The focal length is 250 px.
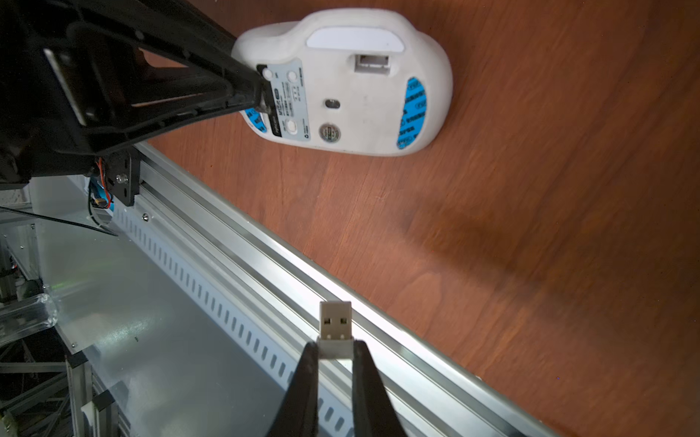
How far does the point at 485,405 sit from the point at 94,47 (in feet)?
0.847

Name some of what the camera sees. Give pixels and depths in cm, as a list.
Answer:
- aluminium rail [264,266]: 22.5 cm
- wireless mouse receiver [336,320]: 9.8 cm
- white mouse [360,92]: 12.1 cm

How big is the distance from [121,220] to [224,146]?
23.3cm

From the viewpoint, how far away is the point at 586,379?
136 millimetres

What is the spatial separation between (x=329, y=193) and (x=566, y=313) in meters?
0.148

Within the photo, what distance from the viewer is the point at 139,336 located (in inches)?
14.52

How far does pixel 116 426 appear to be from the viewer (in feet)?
1.681

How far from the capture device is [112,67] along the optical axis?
3.93 inches

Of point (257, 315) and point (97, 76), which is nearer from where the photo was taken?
point (97, 76)

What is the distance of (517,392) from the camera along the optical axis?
0.497 ft

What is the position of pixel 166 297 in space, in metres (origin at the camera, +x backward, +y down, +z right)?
(-0.311, 0.094, -0.234)

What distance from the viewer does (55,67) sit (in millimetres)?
84

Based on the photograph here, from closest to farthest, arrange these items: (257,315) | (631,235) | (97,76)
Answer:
(97,76), (631,235), (257,315)

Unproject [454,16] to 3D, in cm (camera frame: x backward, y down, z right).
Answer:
(-12.9, -9.6, 5.3)

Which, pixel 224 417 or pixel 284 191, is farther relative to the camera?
pixel 224 417

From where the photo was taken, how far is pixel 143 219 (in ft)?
0.964

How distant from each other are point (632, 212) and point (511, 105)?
68 millimetres

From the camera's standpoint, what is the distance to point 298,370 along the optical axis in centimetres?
7.8
